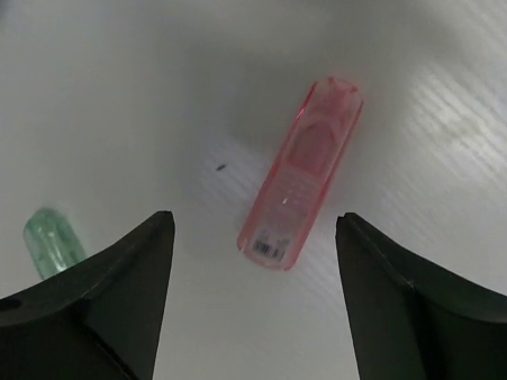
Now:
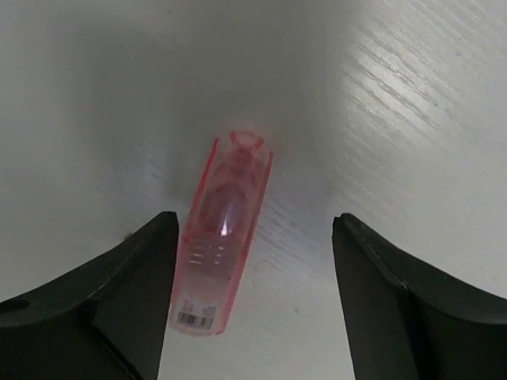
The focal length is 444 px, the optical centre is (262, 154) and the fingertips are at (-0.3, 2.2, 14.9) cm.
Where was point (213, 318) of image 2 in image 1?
[284, 252]
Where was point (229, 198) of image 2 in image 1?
[319, 135]
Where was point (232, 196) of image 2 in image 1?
[322, 133]
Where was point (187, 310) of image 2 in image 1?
[263, 239]
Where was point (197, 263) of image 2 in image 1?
[280, 194]
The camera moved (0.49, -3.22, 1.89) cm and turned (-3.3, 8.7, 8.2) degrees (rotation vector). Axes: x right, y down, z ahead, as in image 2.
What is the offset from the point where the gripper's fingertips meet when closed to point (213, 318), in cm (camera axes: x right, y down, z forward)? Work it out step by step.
Same point in image 1: (284, 252)
Lens distortion: small
Without the rotation = (284, 252) rotated by (3.3, -8.7, -8.2) degrees = (229, 226)
Parallax in y = 226 - 318 = -92 px
Pixels from centre = 226 - 154 = 72 px
Depth = (focal length * move down - pixels from centre * move ahead) / parallax = (444 * (-3.22) - 72 * 1.89) / (-92) = (-1429.68 - 136.08) / (-92) = -1565.76 / (-92) = 17.0 cm
Right of the camera = (x - centre x) * depth / focal length = (213 - 262) * 17.0 / 444 = -1.9 cm
Down from the camera = (y - centre y) * depth / focal length = (318 - 154) * 17.0 / 444 = 6.3 cm
From the fingertips = (right, down, depth) - fingertips = (-1.9, 6.3, 17.0) - (-0.3, 2.2, 14.9) = (-1.6, 4.1, 2.1) cm
Between the fingers? no
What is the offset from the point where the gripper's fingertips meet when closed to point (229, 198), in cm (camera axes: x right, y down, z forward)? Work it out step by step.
Same point in image 1: (319, 135)
Lens distortion: small
Without the rotation = (319, 135) rotated by (3.3, -8.7, -8.2) degrees = (246, 106)
Parallax in y = 106 - 198 = -92 px
Pixels from centre = 106 - 154 = -48 px
Depth = (focal length * move down - pixels from centre * move ahead) / parallax = (444 * (-3.22) - (-48) * 1.89) / (-92) = (-1429.68 - (-90.72)) / (-92) = -1338.96 / (-92) = 14.6 cm
Right of the camera = (x - centre x) * depth / focal length = (229 - 262) * 14.6 / 444 = -1.1 cm
Down from the camera = (y - centre y) * depth / focal length = (198 - 154) * 14.6 / 444 = 1.4 cm
From the fingertips = (right, down, depth) - fingertips = (-1.1, 1.4, 14.6) - (-0.3, 2.2, 14.9) = (-0.8, -0.8, -0.3) cm
Between the fingers? yes
